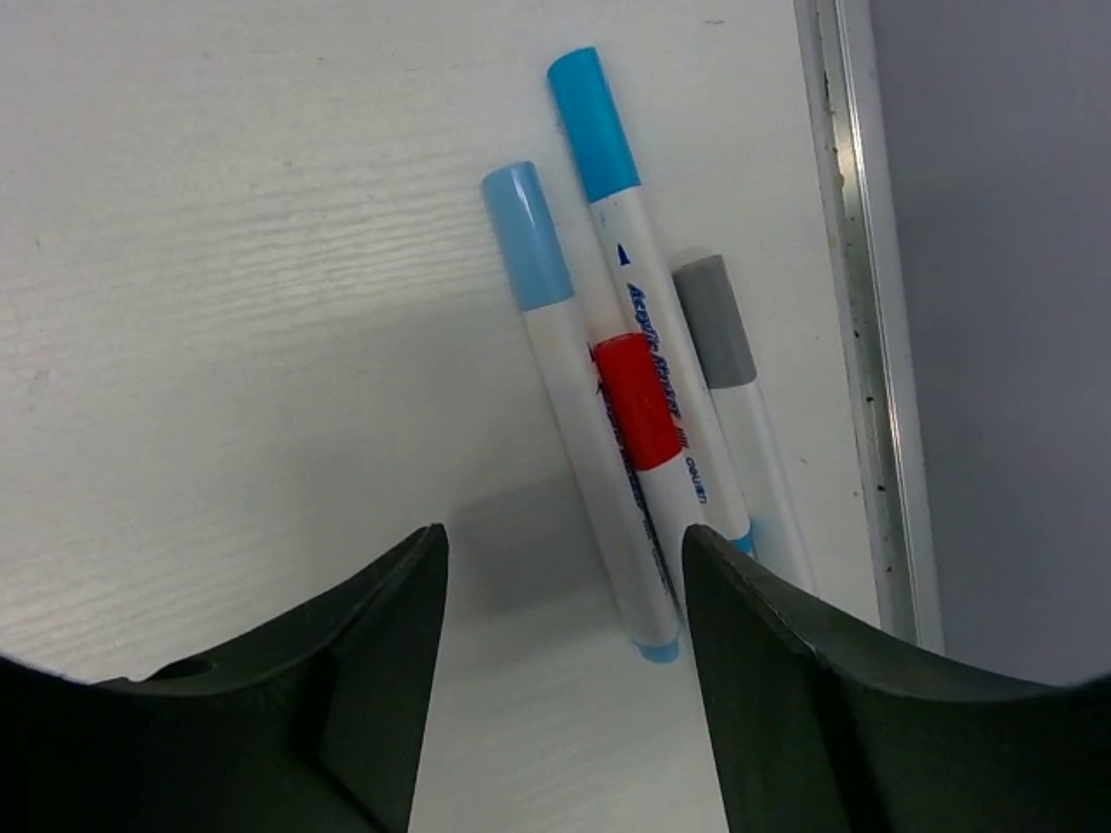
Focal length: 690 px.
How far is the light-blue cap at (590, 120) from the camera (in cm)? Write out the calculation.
Real span ≈ 3.0 cm
Opposite edges: (568, 54), (614, 191)
Span in pixels = √((614 − 568)² + (191 − 54)²) = 145 px
Depth = focal length × real span / span in pixels = 690 × 3.0 / 145 = 14.3 cm
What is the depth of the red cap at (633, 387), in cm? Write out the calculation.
Real span ≈ 3.1 cm
Opposite edges: (616, 337), (659, 463)
Span in pixels = √((659 − 616)² + (463 − 337)²) = 133 px
Depth = focal length × real span / span in pixels = 690 × 3.1 / 133 = 16.1 cm
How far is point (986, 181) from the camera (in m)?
0.173
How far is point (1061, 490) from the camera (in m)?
0.180
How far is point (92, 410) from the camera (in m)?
0.138
